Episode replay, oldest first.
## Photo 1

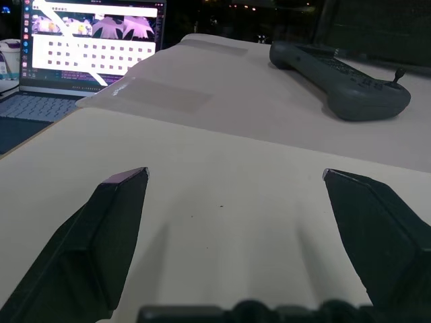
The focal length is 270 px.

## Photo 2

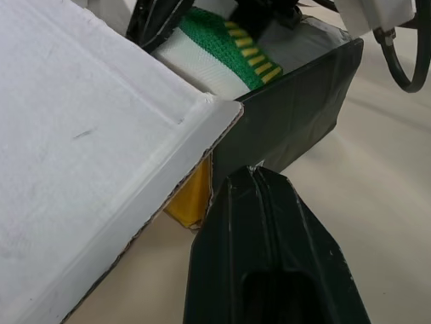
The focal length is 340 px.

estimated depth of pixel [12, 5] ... 6 inches
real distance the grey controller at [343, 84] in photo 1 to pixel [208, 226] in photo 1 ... 8 inches
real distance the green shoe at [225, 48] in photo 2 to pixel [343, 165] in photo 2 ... 5 inches
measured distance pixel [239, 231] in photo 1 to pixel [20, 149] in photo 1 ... 6 inches
